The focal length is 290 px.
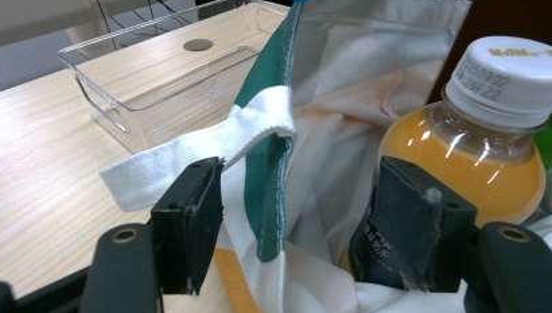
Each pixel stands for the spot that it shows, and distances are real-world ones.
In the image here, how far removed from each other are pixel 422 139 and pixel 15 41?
166.0 cm

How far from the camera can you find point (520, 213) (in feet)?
0.340

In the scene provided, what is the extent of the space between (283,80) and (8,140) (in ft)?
1.148

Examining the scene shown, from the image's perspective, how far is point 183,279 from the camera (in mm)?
70

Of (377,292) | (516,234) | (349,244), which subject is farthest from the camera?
(349,244)

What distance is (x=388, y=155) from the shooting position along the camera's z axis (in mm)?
109

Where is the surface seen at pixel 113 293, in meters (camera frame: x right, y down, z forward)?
(-0.027, 0.023, 0.049)

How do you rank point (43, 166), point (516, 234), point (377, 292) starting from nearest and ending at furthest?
point (516, 234)
point (377, 292)
point (43, 166)

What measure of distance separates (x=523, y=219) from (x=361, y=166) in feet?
0.579

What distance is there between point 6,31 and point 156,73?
126.5cm

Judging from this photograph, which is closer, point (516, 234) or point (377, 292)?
point (516, 234)

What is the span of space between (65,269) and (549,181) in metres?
0.332

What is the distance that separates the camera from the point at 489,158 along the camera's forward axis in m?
0.099

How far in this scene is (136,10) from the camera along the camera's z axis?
5.124ft

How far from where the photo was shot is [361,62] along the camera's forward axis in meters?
0.252

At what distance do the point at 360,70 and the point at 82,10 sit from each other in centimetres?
159.3

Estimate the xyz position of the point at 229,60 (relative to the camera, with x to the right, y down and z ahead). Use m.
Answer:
(-0.071, -0.148, 0.449)

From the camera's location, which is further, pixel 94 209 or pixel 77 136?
pixel 77 136

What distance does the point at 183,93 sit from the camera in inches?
9.85

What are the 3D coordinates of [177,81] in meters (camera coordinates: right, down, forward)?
(-0.136, -0.103, 0.401)

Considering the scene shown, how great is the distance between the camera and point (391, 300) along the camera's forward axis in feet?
0.487

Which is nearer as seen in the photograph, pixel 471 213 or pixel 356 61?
pixel 471 213

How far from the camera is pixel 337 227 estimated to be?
0.770 feet
